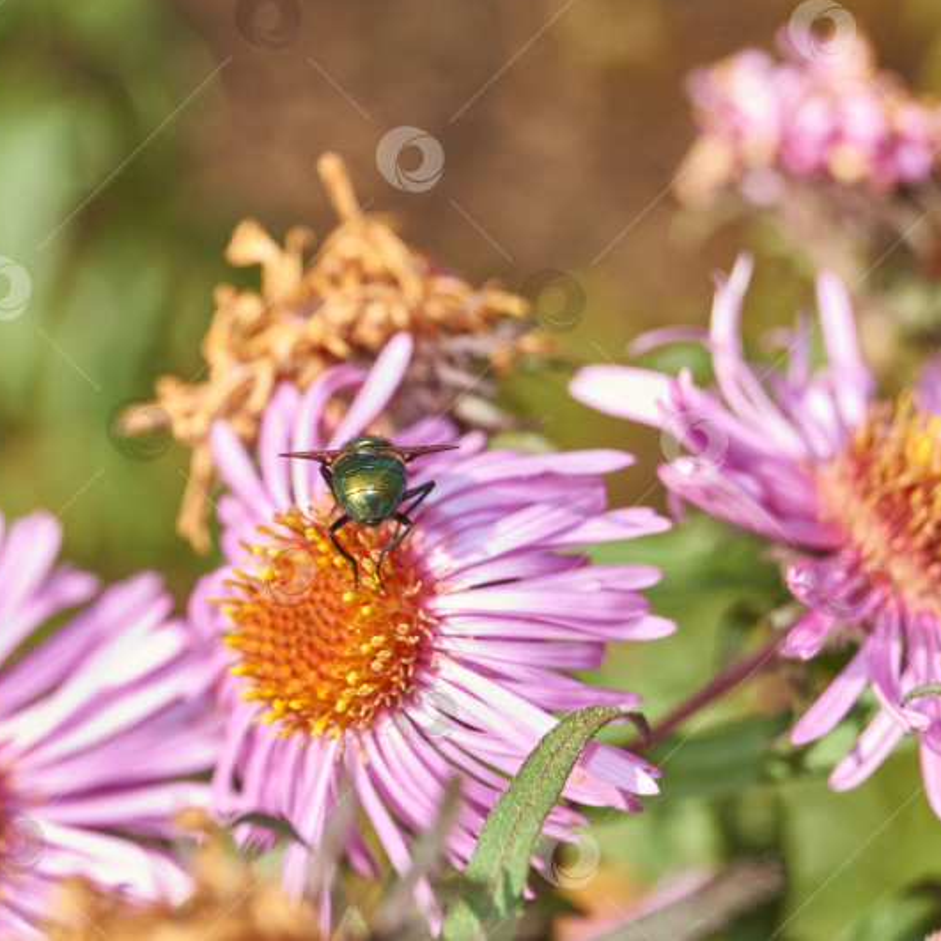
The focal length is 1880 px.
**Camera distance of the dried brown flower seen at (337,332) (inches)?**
The camera is 4.5 in from the dried brown flower seen at (337,332).

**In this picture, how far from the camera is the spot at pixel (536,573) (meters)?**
Approximately 0.099 m.

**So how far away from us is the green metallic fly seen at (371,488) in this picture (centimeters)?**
I'd estimate 9.5 cm.

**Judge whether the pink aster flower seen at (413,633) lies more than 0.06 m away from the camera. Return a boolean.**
True

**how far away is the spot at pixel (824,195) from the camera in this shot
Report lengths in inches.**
About 5.9 in from the camera.

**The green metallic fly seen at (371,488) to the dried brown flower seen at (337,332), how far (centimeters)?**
They're about 2.1 cm apart.

